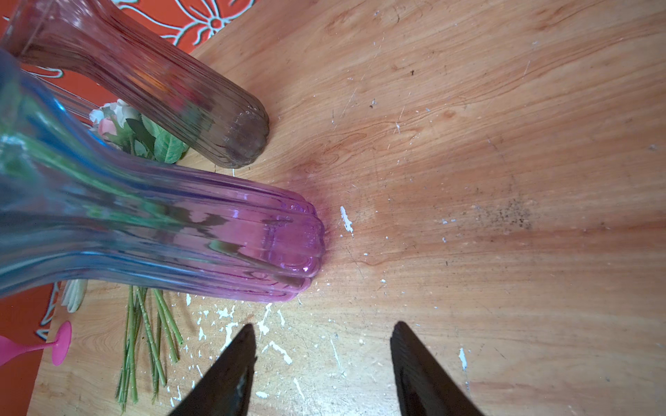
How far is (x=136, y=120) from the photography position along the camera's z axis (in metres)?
0.424

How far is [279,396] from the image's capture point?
0.230 m

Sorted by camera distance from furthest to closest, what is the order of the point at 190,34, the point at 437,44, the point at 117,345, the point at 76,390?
1. the point at 190,34
2. the point at 76,390
3. the point at 117,345
4. the point at 437,44

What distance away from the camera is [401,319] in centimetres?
19.7

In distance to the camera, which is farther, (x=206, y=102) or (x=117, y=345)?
(x=117, y=345)

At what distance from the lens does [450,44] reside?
235 millimetres

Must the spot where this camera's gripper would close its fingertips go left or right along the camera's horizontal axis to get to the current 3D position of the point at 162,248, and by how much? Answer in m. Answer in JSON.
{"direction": "left", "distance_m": 0.084}

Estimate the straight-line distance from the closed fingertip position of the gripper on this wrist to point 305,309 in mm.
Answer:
157

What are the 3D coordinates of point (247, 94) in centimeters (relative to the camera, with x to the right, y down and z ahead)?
(-10.2, -13.2, 30.7)

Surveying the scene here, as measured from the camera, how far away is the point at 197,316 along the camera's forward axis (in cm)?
31.0

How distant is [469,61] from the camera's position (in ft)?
0.728

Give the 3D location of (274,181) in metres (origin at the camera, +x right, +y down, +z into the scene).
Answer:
(-0.066, -0.024, 0.303)

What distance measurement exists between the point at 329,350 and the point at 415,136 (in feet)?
0.684

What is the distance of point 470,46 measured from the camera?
0.225 m

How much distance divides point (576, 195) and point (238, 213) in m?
0.236

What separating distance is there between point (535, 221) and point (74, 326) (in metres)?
0.751

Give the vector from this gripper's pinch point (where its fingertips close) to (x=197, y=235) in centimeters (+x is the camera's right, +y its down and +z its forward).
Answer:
(-7.3, -3.2, 4.1)

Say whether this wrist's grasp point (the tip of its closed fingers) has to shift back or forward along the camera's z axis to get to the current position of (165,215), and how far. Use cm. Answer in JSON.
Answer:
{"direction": "forward", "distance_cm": 2.7}

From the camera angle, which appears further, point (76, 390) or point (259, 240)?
point (76, 390)

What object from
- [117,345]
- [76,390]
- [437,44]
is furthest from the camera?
[76,390]

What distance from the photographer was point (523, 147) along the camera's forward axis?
0.185m

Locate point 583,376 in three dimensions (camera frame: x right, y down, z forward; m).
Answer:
(0.158, 0.100, 0.142)

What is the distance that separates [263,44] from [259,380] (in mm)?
447

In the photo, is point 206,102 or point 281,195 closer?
point 281,195

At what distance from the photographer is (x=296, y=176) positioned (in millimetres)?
288

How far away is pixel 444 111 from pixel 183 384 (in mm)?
421

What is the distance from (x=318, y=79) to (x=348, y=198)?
6.50 inches
